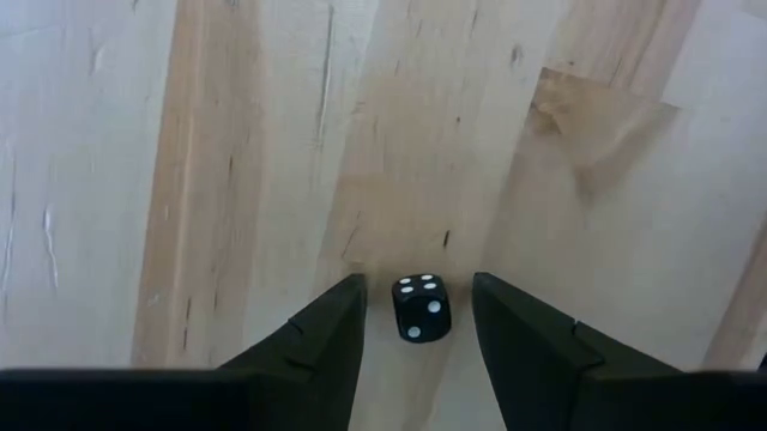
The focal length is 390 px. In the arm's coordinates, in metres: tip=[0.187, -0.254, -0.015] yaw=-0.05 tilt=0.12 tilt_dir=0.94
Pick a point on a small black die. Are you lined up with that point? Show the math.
Small black die: at (420, 310)
Going straight down, the gripper lands at: (422, 286)
Offset right in the picture ≈ -0.002 m
Offset up in the picture ≈ -0.005 m
Picture right, in the arm's axes = (cos(yaw), sin(yaw)) = (cos(-0.05), sin(-0.05)) = (0.999, -0.050)
Picture up, in the arm's axes = (-sin(yaw), cos(yaw)) = (0.050, 0.999)
Move = offset right × picture right + offset up × picture up = -0.002 × (0.999, -0.050) + (-0.005) × (0.050, 0.999) = (-0.002, -0.005) m
Goal = tip + move = (0.187, -0.254) + (-0.002, -0.005) = (0.185, -0.259) m
Distance to move = √((-0.002)² + (-0.005)²) = 0.005 m
Lined up (within 0.02 m)? 0.005 < 0.02, so yes
